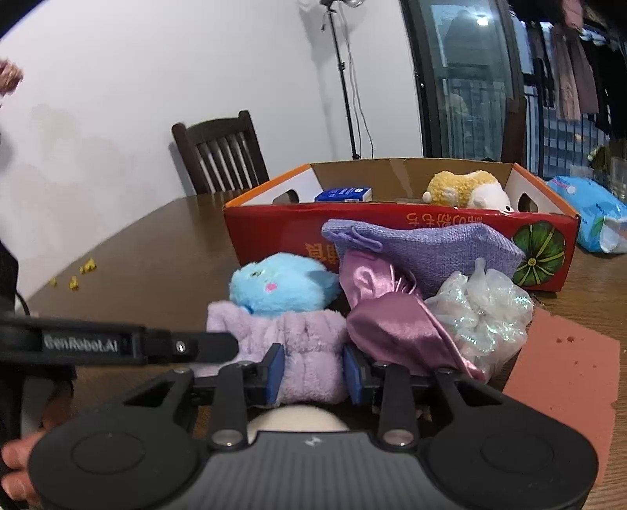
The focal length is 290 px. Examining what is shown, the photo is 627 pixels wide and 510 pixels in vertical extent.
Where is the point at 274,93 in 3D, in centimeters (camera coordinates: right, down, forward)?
(-19.6, -91.5, 118.3)

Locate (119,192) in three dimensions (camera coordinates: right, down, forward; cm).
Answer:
(-53.6, -24.9, 64.0)

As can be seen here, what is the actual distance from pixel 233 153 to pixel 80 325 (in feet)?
3.384

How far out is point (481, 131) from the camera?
4.745ft

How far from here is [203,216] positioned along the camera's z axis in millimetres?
551

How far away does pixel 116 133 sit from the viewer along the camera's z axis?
58.4cm

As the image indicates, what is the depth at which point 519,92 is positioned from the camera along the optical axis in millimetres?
1093

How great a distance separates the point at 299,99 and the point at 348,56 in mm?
417

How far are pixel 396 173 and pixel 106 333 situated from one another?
1.353 ft

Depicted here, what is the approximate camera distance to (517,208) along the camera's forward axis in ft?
0.931

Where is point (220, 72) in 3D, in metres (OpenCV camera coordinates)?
(-0.363, -0.809, 0.860)

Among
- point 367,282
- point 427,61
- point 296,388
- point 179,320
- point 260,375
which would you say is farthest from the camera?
point 427,61

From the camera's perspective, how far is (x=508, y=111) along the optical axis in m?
1.085

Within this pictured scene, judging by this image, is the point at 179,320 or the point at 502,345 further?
the point at 179,320

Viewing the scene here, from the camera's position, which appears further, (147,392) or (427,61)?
(427,61)

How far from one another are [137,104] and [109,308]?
26.86 inches

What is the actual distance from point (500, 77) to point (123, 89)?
1.908m

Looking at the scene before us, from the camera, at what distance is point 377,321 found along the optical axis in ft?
0.372

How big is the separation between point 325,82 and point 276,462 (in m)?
1.960

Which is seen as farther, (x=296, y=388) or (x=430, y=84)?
(x=430, y=84)

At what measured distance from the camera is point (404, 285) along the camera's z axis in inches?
6.52

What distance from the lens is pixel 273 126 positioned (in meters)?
1.223

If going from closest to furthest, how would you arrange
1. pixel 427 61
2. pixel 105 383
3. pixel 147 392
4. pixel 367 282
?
pixel 147 392
pixel 367 282
pixel 105 383
pixel 427 61
